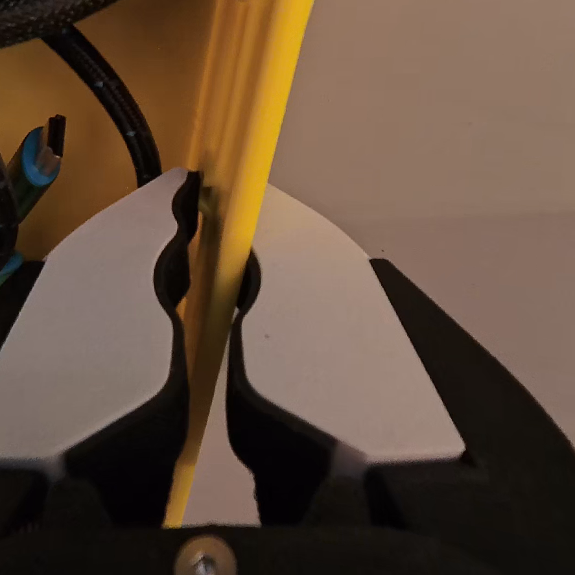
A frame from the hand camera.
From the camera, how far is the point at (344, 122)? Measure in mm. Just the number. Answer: 187
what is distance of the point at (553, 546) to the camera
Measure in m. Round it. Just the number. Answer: 0.07
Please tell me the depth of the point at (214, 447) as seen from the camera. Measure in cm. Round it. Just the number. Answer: 26
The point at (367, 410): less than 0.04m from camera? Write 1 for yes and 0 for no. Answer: 0
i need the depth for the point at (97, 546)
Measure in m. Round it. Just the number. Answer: 0.05
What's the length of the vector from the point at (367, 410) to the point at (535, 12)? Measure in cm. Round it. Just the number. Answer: 16
